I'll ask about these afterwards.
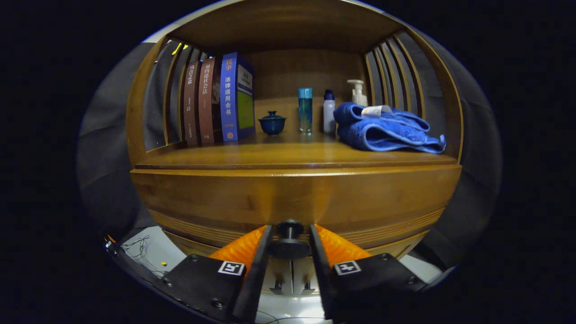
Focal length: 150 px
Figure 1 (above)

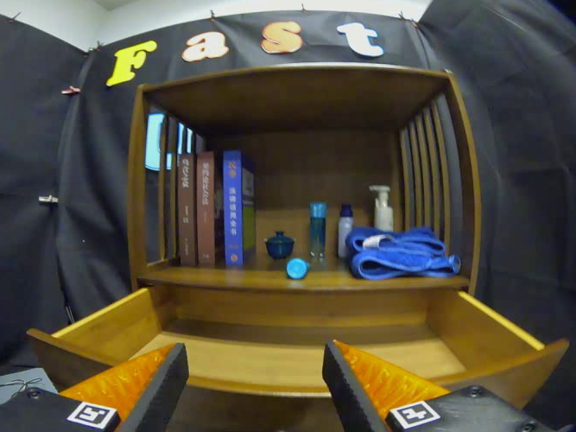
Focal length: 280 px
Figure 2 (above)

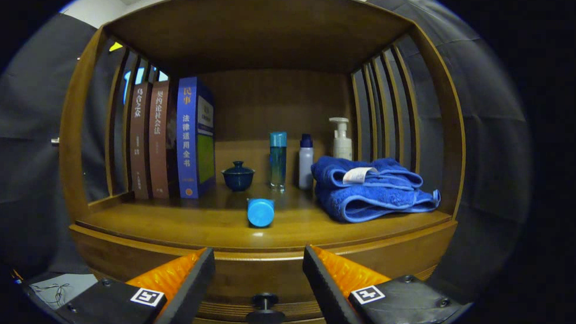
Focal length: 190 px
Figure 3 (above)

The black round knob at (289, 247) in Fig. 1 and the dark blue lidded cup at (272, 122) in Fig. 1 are 14 in apart.
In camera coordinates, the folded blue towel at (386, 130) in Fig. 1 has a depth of 6 in.
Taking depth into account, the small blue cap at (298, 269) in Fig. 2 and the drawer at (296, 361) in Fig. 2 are 6 in apart.
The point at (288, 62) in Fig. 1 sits 15 in from the camera.
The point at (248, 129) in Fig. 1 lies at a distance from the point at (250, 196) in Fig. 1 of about 14 in.
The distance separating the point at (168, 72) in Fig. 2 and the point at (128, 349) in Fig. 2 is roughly 51 in.
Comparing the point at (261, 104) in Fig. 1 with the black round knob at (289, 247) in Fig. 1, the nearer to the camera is the black round knob at (289, 247) in Fig. 1.
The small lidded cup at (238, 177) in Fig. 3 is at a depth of 15 in.
